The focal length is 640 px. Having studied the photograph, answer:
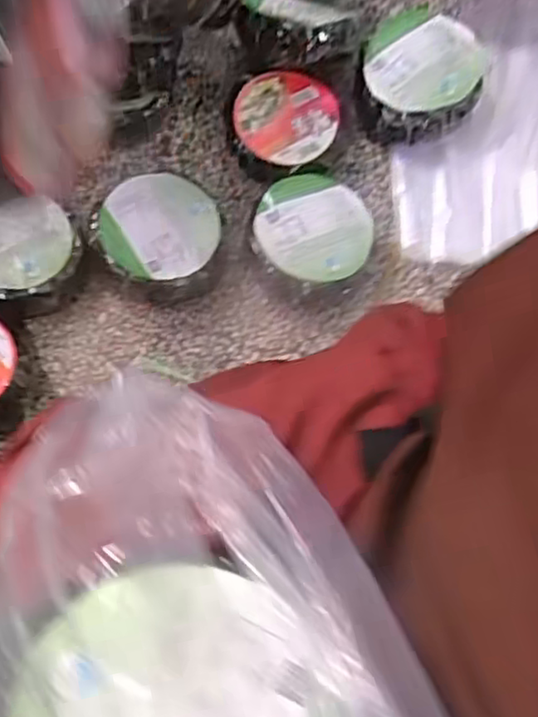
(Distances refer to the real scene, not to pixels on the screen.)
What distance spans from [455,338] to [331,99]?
0.779 meters

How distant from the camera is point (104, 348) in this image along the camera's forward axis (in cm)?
87.4

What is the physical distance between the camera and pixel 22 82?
38.7cm

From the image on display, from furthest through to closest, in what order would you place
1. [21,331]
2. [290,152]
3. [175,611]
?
[290,152] → [21,331] → [175,611]

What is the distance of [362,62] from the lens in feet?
3.340

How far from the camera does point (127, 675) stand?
259mm

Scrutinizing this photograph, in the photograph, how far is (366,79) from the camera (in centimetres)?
101.6

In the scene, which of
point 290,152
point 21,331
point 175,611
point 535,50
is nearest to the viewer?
point 175,611

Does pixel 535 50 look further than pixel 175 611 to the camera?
Yes

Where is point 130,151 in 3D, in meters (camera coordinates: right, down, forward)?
(-0.207, -0.284, 0.995)

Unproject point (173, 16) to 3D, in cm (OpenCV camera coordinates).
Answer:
(-11.3, -35.7, 79.5)

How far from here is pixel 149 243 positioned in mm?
875

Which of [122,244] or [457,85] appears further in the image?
[457,85]

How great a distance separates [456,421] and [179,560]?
0.138 m

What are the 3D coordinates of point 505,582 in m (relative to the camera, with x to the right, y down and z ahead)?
(0.101, 0.099, 0.282)

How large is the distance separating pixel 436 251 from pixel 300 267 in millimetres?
213

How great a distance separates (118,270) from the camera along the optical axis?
0.866m

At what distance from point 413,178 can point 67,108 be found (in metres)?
0.695

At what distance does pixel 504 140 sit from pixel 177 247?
0.491 m

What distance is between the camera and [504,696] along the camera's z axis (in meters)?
0.287

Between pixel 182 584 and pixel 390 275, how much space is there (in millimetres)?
764

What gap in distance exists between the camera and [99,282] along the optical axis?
89.7 cm

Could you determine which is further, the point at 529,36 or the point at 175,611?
the point at 529,36
